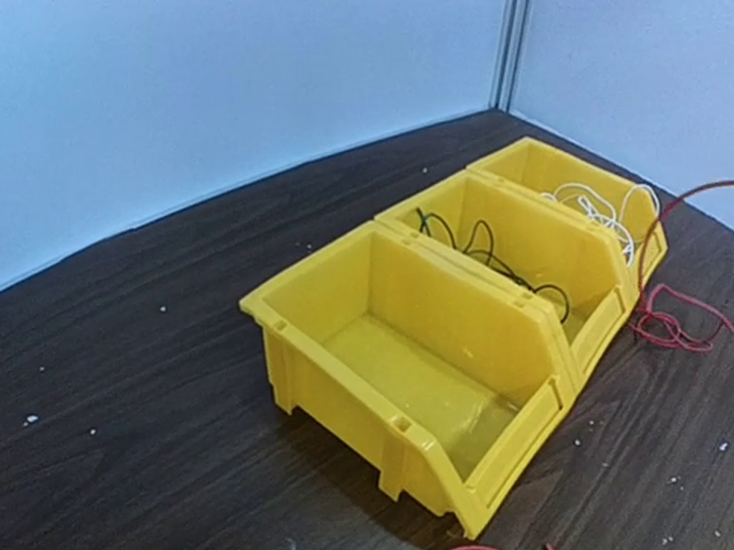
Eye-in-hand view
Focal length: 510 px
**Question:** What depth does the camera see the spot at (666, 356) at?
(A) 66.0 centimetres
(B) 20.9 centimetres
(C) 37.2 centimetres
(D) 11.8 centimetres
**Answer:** C

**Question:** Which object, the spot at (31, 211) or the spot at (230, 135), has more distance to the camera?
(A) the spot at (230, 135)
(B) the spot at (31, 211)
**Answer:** A

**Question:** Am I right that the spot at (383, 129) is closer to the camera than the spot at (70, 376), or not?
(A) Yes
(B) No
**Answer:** B

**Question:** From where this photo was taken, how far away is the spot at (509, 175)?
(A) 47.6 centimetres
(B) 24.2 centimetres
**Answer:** A

